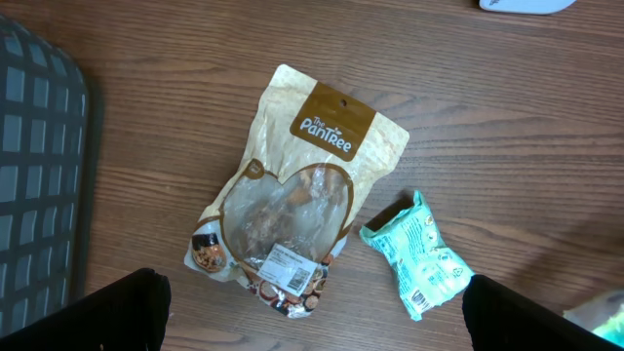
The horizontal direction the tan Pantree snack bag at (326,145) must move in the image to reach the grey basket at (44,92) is left.
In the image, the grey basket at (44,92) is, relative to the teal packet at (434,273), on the left.
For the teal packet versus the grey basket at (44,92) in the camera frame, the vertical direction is down.
